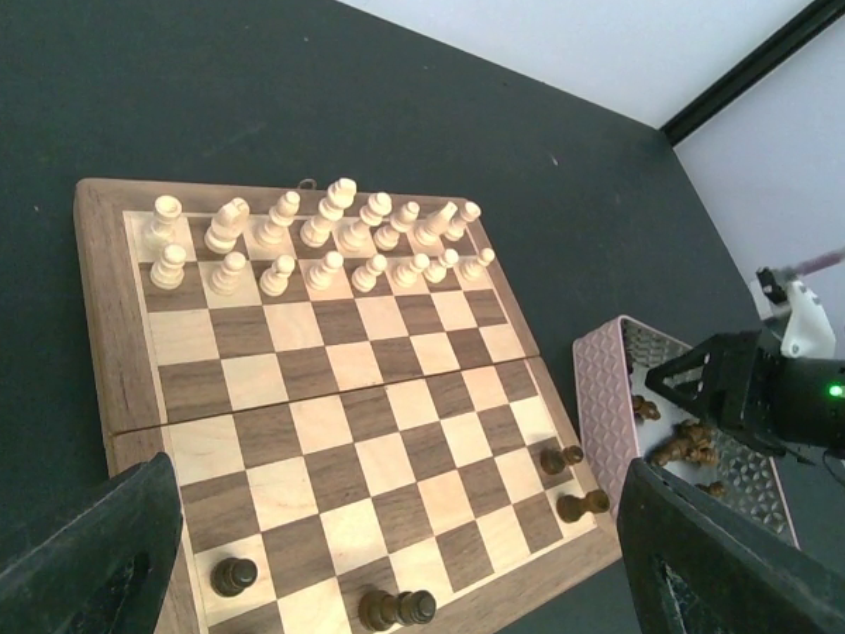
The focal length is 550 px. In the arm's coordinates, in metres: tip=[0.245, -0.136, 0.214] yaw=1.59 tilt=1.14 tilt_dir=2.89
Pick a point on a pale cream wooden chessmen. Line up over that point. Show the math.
Pale cream wooden chessmen: at (228, 223)
Going straight down, the gripper lands at: (178, 602)
Offset right in the image ≈ -0.022 m (measured parallel to the ground, though from here the point appears right of the landing spot)
Offset up in the image ≈ 0.173 m
Image right, in the arm's axes = (cos(yaw), sin(yaw)) = (cos(1.59), sin(1.59)) = (-0.019, 1.000)
Image up, in the arm's axes = (-sin(yaw), cos(yaw)) = (-1.000, -0.019)
Move = offset right × image right + offset up × image up = -0.022 × (-0.019, 1.000) + 0.173 × (-1.000, -0.019) = (-0.173, -0.025) m
New position = tip + move = (0.245, -0.136) + (-0.173, -0.025) = (0.072, -0.161) m
Length of the move = √((-0.173)² + (-0.025)²) = 0.175 m
Lined up already (within 0.02 m)? 0.175 ≥ 0.02, so no
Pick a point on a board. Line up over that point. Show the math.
Board: at (221, 383)
Going straight down, the gripper lands at: (178, 602)
Offset right in the image ≈ -0.002 m
Offset up in the image ≈ 0.097 m
Image right, in the arm's axes = (cos(yaw), sin(yaw)) = (cos(1.59), sin(1.59)) = (-0.019, 1.000)
Image up, in the arm's axes = (-sin(yaw), cos(yaw)) = (-1.000, -0.019)
Move = offset right × image right + offset up × image up = -0.002 × (-0.019, 1.000) + 0.097 × (-1.000, -0.019) = (-0.097, -0.004) m
New position = tip + move = (0.245, -0.136) + (-0.097, -0.004) = (0.148, -0.140) m
Length of the move = √((-0.097)² + (-0.004)²) = 0.097 m
Lined up already (within 0.02 m)? 0.097 ≥ 0.02, so no
